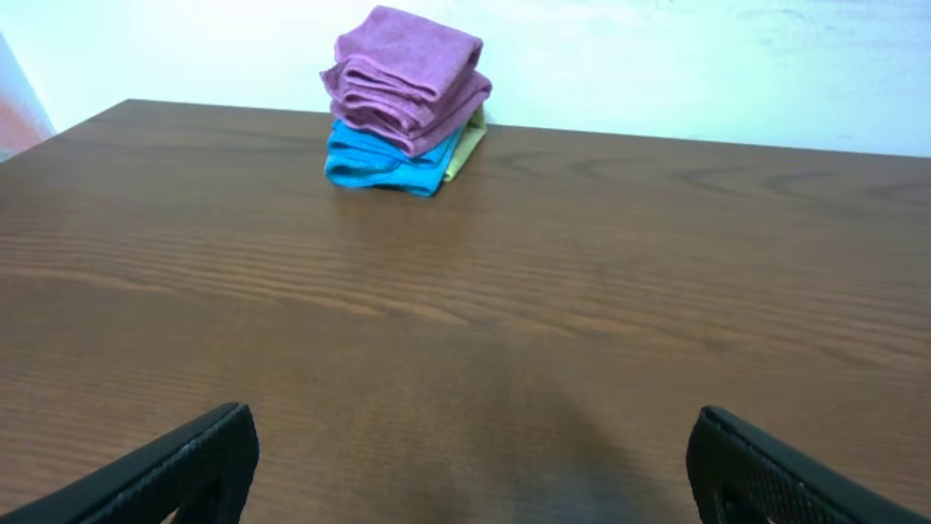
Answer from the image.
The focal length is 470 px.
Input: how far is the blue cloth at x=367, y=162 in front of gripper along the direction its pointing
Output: 37.6 cm
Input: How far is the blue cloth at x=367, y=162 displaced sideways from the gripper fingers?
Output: left 9.7 cm
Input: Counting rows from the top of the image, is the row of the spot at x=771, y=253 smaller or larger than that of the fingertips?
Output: smaller
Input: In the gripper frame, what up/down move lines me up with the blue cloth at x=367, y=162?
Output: down 4.0 cm
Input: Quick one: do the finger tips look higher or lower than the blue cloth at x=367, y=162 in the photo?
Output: lower
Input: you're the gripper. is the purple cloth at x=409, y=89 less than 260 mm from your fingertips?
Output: no
